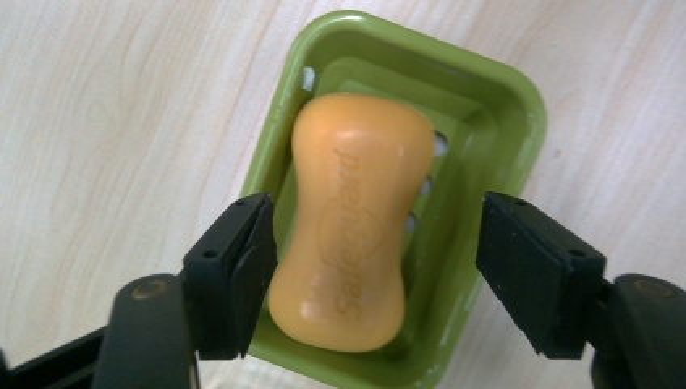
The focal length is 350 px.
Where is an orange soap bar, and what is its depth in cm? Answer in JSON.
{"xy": [351, 219], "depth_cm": 11.6}
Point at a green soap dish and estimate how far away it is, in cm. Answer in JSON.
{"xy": [503, 136], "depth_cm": 13.4}
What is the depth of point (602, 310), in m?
0.065
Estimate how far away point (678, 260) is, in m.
0.154
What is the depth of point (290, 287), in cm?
11.9
